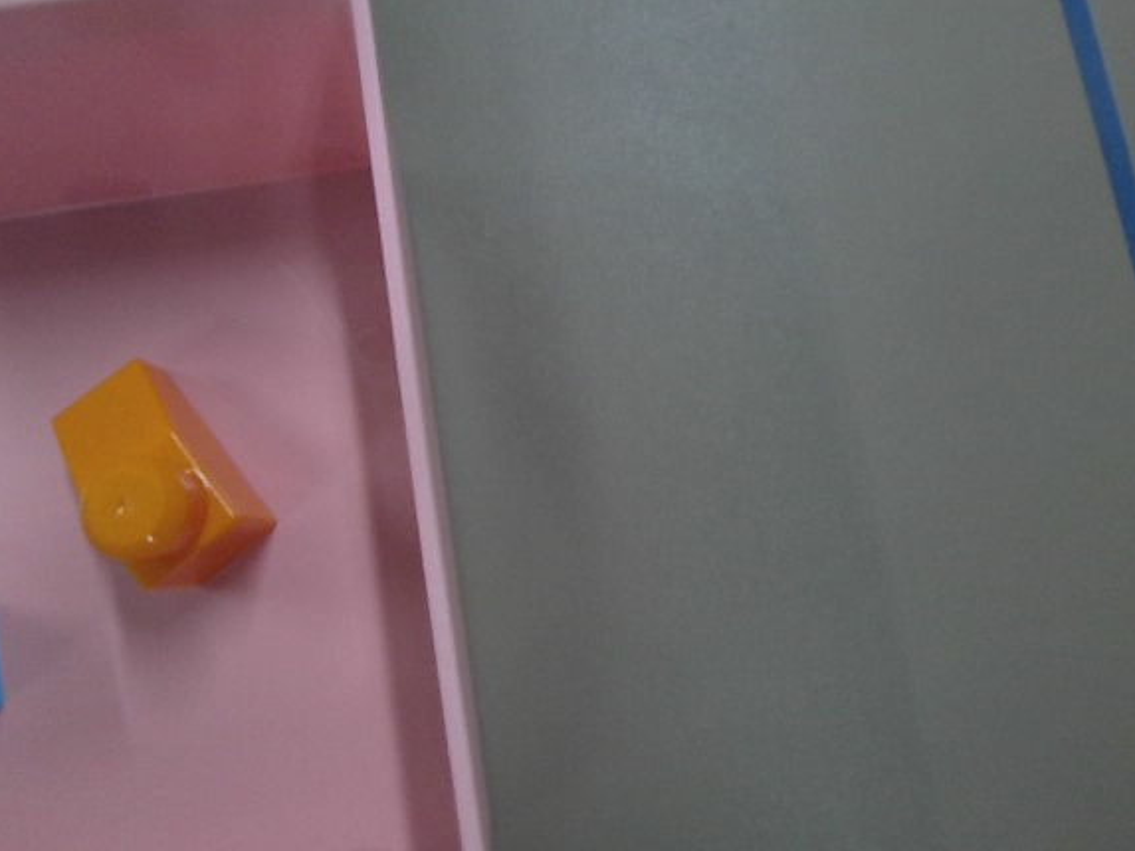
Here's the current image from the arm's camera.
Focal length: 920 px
Tell me the width of the orange block in the real world. Tell me briefly.

The breadth of the orange block is about 0.065 metres.

Camera distance of the orange block? Tell me briefly.

The camera sees the orange block at a depth of 0.234 metres.

How far does the camera sit from the pink box? Tell me briefly.

The distance from the camera to the pink box is 0.307 metres.

